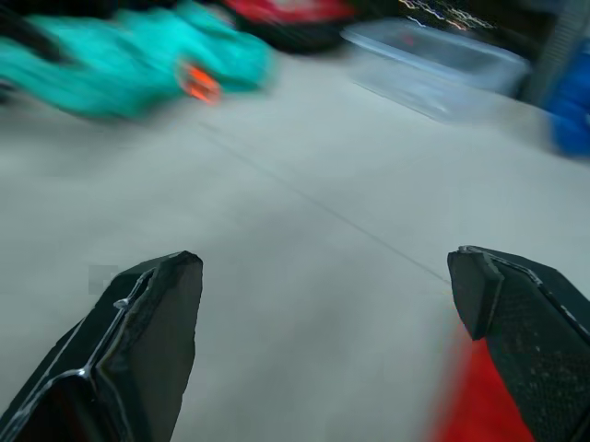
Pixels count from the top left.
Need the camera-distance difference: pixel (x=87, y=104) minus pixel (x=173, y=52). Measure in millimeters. -62 millimetres
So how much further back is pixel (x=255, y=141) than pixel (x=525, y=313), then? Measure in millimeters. 296 millimetres
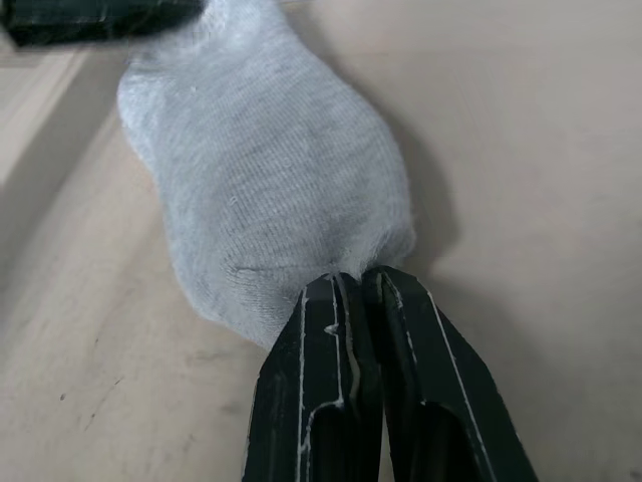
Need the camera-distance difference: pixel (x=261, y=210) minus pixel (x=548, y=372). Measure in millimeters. 23 millimetres
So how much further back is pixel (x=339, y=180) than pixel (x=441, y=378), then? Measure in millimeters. 44 millimetres
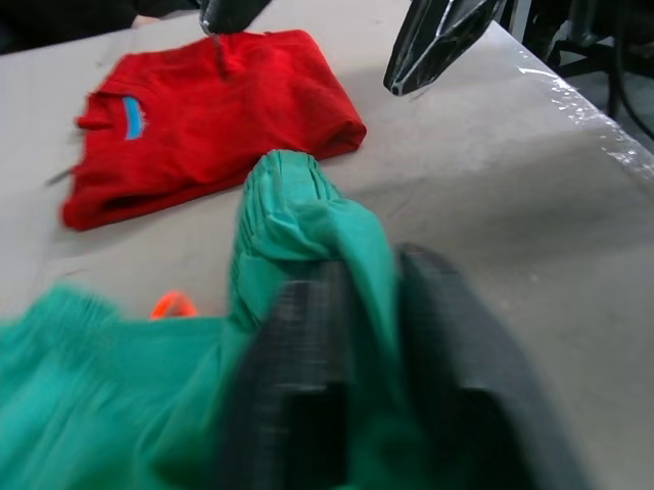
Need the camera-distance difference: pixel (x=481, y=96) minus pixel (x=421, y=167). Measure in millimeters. 46 millimetres
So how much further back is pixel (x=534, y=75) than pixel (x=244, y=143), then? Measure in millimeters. 53 millimetres
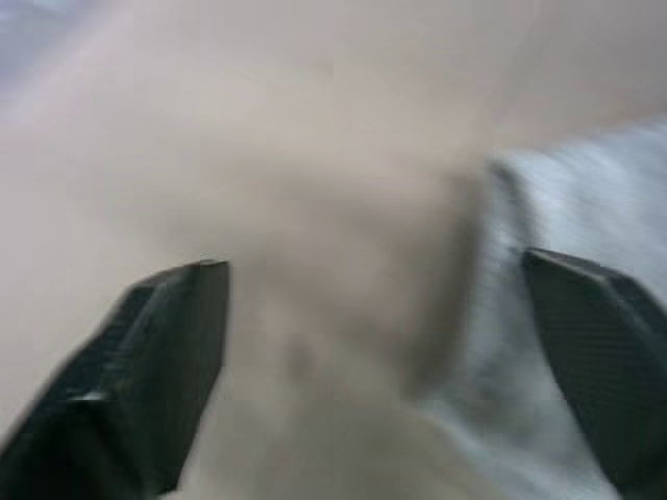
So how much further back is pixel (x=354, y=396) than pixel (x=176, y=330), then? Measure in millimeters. 54 millimetres
